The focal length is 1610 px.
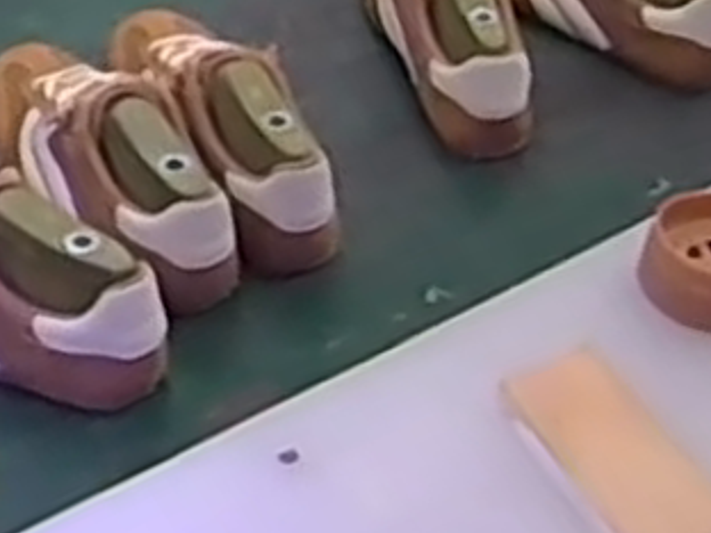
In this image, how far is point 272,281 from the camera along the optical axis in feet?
2.986

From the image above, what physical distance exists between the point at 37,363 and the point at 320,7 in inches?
16.82

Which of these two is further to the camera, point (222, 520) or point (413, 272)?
point (413, 272)

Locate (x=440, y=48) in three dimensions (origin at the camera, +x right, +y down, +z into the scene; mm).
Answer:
(53, -136, 1001)

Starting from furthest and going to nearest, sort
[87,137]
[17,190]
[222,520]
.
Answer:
[87,137] → [17,190] → [222,520]

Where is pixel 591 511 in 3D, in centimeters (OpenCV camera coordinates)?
(10.3, 10.7, 70.9)

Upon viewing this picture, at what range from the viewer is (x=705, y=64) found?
3.502 feet

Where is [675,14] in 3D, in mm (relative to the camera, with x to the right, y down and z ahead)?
(210, -166, 1056)

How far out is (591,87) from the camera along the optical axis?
105.9 centimetres

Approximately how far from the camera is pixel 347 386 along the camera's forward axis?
2.574ft

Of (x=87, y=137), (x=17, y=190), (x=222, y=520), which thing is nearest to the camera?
(x=222, y=520)

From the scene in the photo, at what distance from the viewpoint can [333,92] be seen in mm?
1073

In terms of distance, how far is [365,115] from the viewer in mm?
1052

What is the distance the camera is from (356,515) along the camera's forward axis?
70.6cm

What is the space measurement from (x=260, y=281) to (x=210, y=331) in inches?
1.83

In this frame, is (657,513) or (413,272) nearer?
(657,513)

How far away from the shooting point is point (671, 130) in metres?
1.076

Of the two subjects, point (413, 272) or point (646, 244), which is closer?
point (646, 244)

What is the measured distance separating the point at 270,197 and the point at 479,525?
0.829 ft

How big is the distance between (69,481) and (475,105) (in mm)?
355

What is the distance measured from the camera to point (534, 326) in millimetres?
808

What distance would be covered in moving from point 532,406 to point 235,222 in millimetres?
222

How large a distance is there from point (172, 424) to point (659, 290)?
9.94 inches
